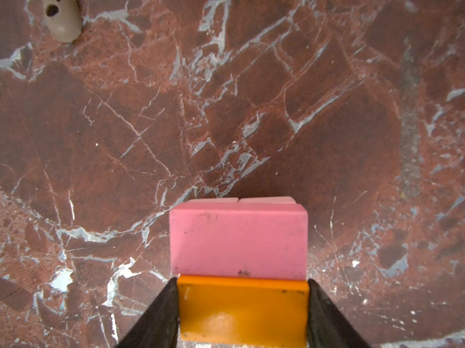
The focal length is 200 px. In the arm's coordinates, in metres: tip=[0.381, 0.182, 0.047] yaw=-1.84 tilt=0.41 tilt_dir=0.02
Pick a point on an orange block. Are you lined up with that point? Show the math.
Orange block: at (232, 311)
Where the gripper would land: (237, 287)
Error right in the picture ≈ 0.000 m
Error up in the picture ≈ -0.003 m
Picture right, in the arm's axes = (cos(yaw), sin(yaw)) = (cos(-1.84), sin(-1.84)) = (-0.266, -0.964)
Picture up, in the arm's axes = (-sin(yaw), cos(yaw)) = (0.964, -0.266)
Move = error right × picture right + error up × picture up = 0.000 × (-0.266, -0.964) + (-0.003) × (0.964, -0.266) = (-0.003, 0.001) m
Goal = tip + move = (0.381, 0.182) + (-0.003, 0.001) = (0.378, 0.183) m
Distance to move = √((-0.003)² + 0.001²) = 0.003 m
Lined up (within 0.02 m)? 0.003 < 0.02, so yes
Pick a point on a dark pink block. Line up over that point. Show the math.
Dark pink block: at (228, 239)
Where the gripper would land: (237, 287)
Error right in the picture ≈ -0.003 m
Error up in the picture ≈ 0.024 m
Picture right, in the arm's axes = (cos(yaw), sin(yaw)) = (cos(-1.84), sin(-1.84)) = (-0.266, -0.964)
Picture up, in the arm's axes = (-sin(yaw), cos(yaw)) = (0.964, -0.266)
Move = error right × picture right + error up × picture up = -0.003 × (-0.266, -0.964) + 0.024 × (0.964, -0.266) = (0.024, -0.003) m
Goal = tip + move = (0.381, 0.182) + (0.024, -0.003) = (0.405, 0.179) m
Distance to move = √(0.024² + (-0.003)²) = 0.024 m
Lined up before moving (within 0.02 m)? 0.024 ≥ 0.02, so no
